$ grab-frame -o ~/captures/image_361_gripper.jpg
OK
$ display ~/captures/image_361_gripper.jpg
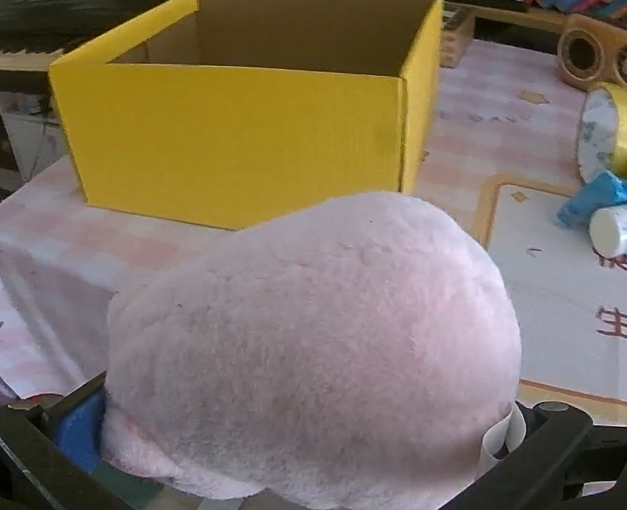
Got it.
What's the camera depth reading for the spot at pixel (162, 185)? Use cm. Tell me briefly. Depth: 35.3 centimeters.
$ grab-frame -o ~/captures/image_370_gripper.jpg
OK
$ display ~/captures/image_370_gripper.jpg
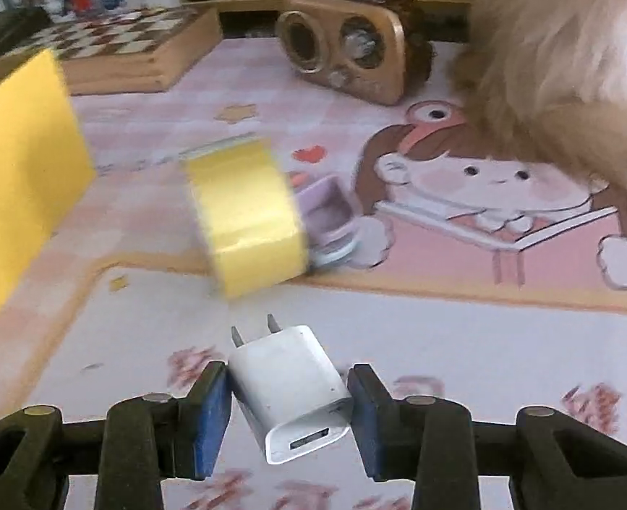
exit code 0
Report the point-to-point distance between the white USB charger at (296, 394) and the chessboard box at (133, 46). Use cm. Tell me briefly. About 48.1 centimeters.
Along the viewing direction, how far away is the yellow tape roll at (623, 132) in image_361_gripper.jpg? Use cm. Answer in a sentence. The camera is 32.3 centimeters from the yellow tape roll at (623, 132) in image_361_gripper.jpg.
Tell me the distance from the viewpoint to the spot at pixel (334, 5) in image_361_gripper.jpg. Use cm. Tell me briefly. About 44.3 centimeters from the camera.
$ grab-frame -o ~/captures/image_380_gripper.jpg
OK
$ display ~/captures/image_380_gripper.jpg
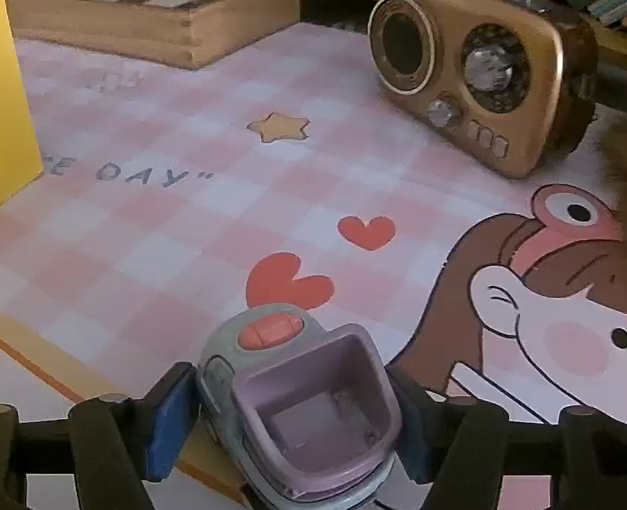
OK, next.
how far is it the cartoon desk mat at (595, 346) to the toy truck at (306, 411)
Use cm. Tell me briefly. About 12.9 centimeters.
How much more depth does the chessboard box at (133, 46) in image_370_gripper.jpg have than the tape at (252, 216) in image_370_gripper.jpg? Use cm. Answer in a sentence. Depth difference is 25.9 centimeters.
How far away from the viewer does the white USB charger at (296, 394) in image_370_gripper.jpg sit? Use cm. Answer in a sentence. The depth is 12.5 centimeters.
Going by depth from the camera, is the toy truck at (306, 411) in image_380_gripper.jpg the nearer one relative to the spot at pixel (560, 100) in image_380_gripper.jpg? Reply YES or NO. YES
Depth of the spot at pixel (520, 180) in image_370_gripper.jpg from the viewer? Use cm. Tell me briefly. About 34.8 centimeters from the camera.
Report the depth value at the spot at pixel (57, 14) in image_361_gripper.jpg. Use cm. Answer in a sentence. I'd say 77.2 centimeters.
